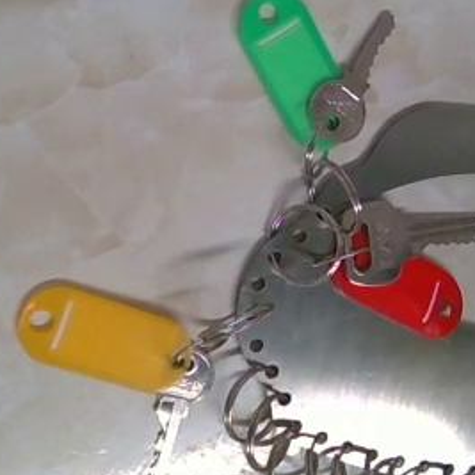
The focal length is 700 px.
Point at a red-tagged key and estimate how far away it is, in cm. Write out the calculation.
Pixel: (399, 285)
Edge pixels: (387, 317), (418, 257)
Span in the image = √((418 - 387)² + (317 - 257)²) = 68 px
Physical span ≈ 2.1 cm
Distance = focal length · physical span / span in the image = 700 · 2.1 / 68 = 21.6 cm
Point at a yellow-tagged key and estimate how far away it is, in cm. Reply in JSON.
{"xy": [102, 335], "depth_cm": 19.2}
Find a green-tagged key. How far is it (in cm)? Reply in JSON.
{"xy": [287, 61], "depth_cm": 19.8}
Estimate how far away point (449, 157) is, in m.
0.218
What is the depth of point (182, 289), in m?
0.200
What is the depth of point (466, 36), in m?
0.217
